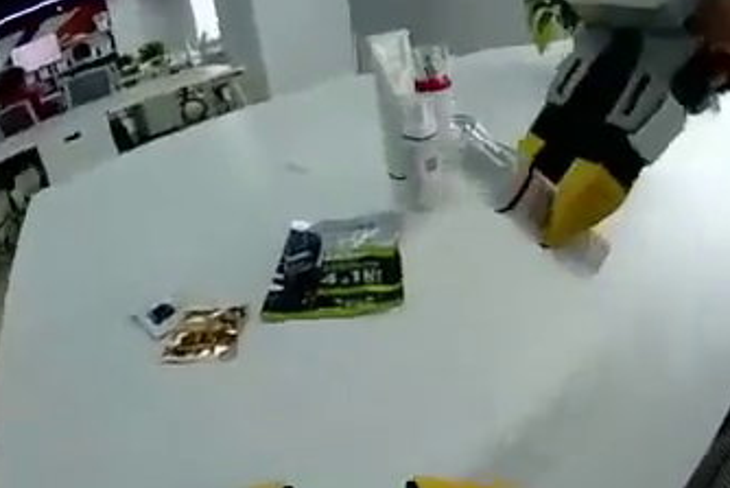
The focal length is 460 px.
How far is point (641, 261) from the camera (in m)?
0.344
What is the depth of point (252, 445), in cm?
26.1
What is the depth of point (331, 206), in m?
0.521
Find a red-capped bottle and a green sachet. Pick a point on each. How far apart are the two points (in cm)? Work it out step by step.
Red-capped bottle: pixel (429, 132), depth ≈ 43.3 cm
Green sachet: pixel (339, 268), depth ≈ 40.2 cm
Gap across the image ≈ 16.0 cm
Depth gap = 43.3 - 40.2 = 3.1 cm
Distance = √(gap across the image² + depth gap²) = √(16.0² + 3.1²) = 16.3 cm
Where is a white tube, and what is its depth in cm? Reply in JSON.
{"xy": [392, 97], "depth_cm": 43.0}
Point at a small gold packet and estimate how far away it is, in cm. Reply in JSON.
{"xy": [204, 333], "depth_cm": 35.9}
